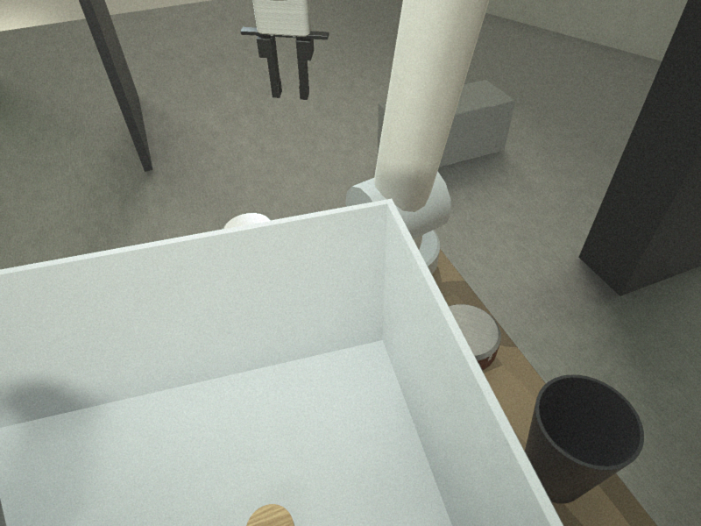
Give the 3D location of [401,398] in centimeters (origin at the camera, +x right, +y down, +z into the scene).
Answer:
(5.9, 15.5, 55.7)

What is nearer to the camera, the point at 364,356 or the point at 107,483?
the point at 107,483

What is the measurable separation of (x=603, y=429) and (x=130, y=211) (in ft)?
7.13

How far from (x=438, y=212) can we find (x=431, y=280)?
26.0cm

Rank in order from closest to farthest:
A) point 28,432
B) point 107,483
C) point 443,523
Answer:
point 443,523, point 107,483, point 28,432

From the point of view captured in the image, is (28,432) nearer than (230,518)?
No

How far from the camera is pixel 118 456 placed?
518mm

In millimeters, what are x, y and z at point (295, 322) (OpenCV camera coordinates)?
(-62, 67, 548)

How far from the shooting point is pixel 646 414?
145.1cm

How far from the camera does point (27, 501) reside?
48.7cm

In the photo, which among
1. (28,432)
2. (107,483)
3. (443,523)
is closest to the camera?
(443,523)

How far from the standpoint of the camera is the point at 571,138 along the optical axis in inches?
100.33

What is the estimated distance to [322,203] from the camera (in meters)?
2.21

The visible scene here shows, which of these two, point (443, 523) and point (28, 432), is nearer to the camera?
point (443, 523)

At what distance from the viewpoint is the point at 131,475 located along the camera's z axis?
1.649 ft

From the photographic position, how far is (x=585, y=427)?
0.48 m

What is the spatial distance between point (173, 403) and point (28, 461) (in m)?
0.15

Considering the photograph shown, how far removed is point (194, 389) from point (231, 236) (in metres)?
0.23

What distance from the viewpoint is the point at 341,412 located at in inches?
21.52

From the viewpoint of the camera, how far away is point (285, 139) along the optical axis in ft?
8.56

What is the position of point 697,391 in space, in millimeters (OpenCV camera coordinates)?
(1067, 395, 1500)

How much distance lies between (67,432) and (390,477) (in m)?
0.36

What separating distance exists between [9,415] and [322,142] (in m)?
2.21
